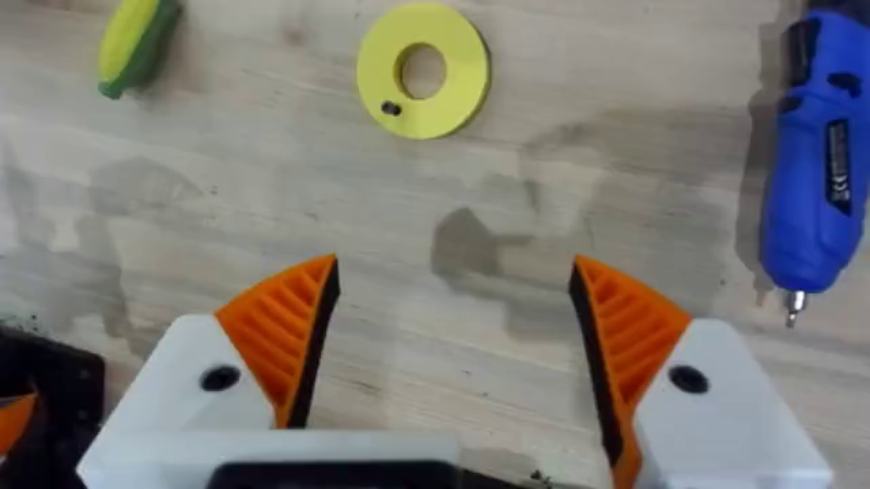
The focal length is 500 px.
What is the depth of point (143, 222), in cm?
41.5
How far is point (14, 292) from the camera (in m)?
0.455
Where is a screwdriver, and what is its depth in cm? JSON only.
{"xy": [817, 190], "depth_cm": 27.5}
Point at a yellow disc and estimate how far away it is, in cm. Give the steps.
Location: (427, 25)
Edge pixels: (358, 70), (488, 70)
Apparent size = 488 − 358 = 130 px
Real size ≈ 9.0 cm
Depth = focal length × real size / apparent size = 500 × 9.0 / 130 = 34.6 cm
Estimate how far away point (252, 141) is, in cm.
38.3
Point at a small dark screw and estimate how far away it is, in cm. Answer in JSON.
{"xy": [390, 109], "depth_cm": 33.7}
